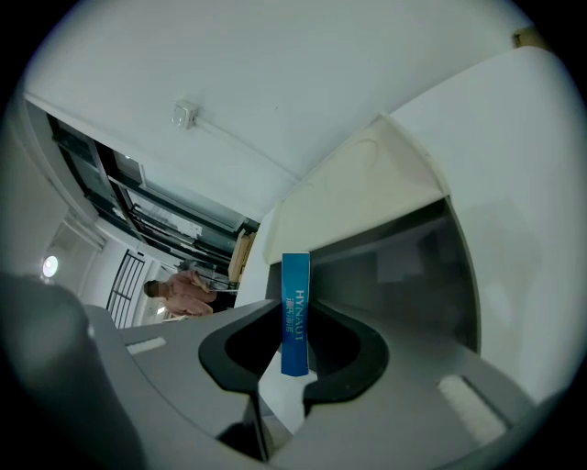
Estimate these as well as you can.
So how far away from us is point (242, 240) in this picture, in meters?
0.726 m

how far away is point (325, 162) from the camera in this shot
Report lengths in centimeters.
20.3 cm

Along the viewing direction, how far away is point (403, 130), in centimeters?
8.9 cm

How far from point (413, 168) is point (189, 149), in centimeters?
71.4 cm

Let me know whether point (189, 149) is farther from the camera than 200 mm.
yes

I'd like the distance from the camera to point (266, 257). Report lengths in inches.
9.2 in

